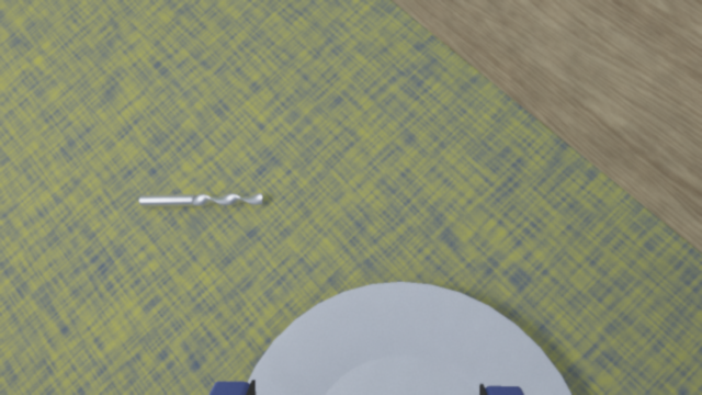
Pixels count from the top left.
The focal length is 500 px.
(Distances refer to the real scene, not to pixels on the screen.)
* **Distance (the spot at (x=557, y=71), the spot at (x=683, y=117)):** 298 mm
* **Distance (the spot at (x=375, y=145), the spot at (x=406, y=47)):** 95 mm
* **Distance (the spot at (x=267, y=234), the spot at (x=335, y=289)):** 74 mm
